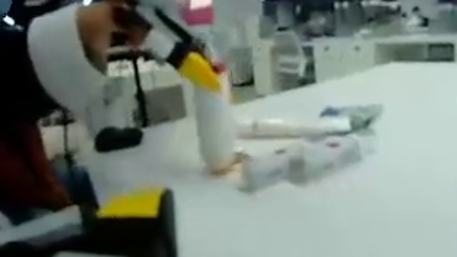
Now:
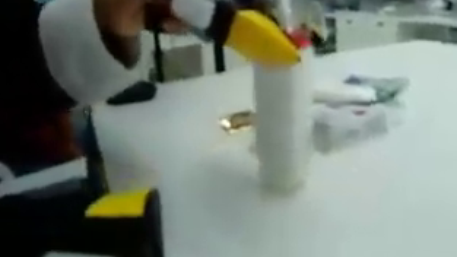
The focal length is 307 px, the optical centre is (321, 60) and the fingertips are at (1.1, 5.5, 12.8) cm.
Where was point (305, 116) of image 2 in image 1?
[284, 152]
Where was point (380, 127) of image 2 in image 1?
[354, 157]
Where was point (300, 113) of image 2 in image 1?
[279, 150]
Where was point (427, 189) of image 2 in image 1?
[400, 210]
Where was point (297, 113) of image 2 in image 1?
[276, 149]
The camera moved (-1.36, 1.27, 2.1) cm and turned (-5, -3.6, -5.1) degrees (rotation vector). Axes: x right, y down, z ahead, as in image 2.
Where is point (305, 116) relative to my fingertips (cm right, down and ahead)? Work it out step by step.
Match in image 1: (284, 152)
Lens distortion: too large to triangulate
Estimated depth ≈ 24.2 cm
Right of the camera = (x - centre x) · depth / focal length = (305 - 321) · 24.2 / 307 = -1.3 cm
Down from the camera = (y - centre y) · depth / focal length = (116 - 60) · 24.2 / 307 = 4.4 cm
Offset = (right, down, depth) - fingertips = (-1.3, 4.4, 24.2) - (1.1, 5.5, 12.8) = (-2.4, -1.1, 11.4) cm
Between the fingers? no
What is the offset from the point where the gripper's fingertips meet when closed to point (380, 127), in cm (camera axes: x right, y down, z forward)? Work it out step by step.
Match in image 1: (354, 157)
Lens distortion: small
Corrected for the turn = (354, 157) rotated by (5, 3.6, 5.1) degrees = (365, 132)
Disparity in x = 365 - 380 = -15 px
Pixels from centre = 365 - 321 = 44 px
Depth = (focal length · move right - pixels from centre · move ahead) / disparity = (307 · (-1.36) - 44 · 2.1) / (-15) = (-417.52 - 92.4) / (-15) = -509.92 / (-15) = 34.0 cm
Right of the camera ≈ 6.7 cm
Down from the camera ≈ 7.7 cm
Offset = (right, down, depth) - fingertips = (6.7, 7.7, 34.0) - (1.1, 5.5, 12.8) = (5.6, 2.2, 21.2) cm
Between the fingers? no
